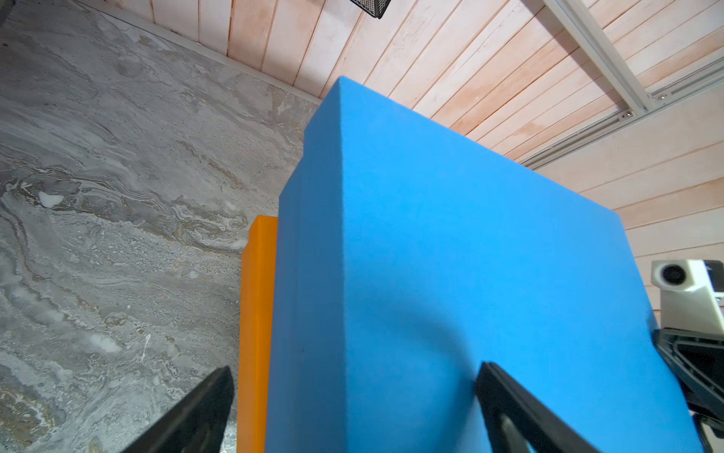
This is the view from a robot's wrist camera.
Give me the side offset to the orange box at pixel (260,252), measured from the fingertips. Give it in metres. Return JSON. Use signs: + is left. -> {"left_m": 0.072}
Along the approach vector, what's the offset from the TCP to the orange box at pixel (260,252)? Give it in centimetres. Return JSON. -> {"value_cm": 10.0}
